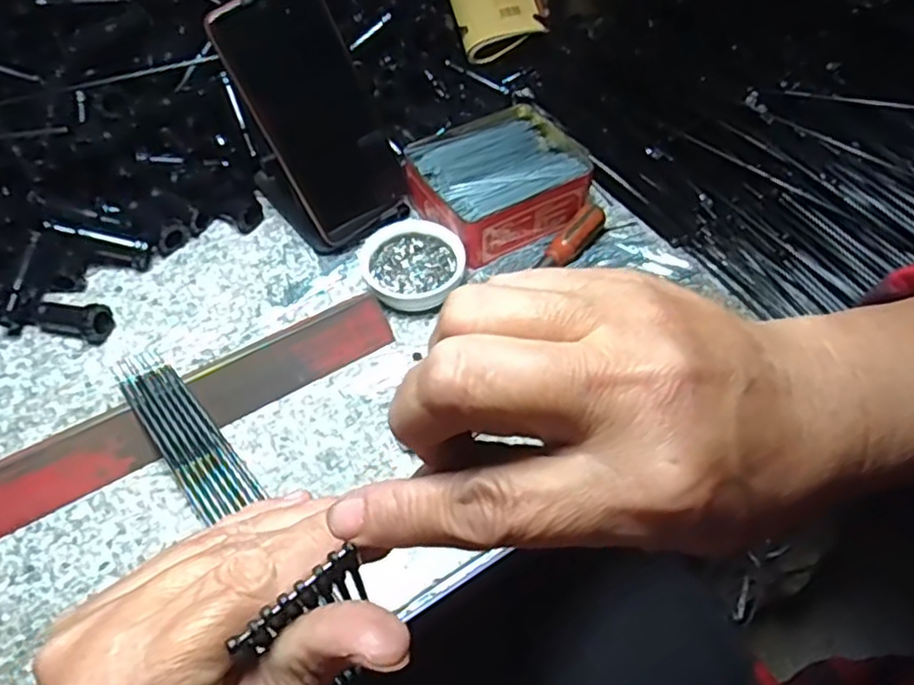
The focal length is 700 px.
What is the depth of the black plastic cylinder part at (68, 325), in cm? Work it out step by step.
Edges: (32, 321), (116, 325)
True size ≈ 5.6 cm
Size in pixels = √((116 − 32)² + (325 − 321)²) = 84 px
Depth = focal length × true size / size in pixels = 700 × 5.6 / 84 = 46.7 cm
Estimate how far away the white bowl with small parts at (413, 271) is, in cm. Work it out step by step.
Edges: (359, 265), (466, 265)
True size ≈ 7.7 cm
Size in pixels = 466 − 359 = 107 px
Depth = focal length × true size / size in pixels = 700 × 7.7 / 107 = 50.4 cm
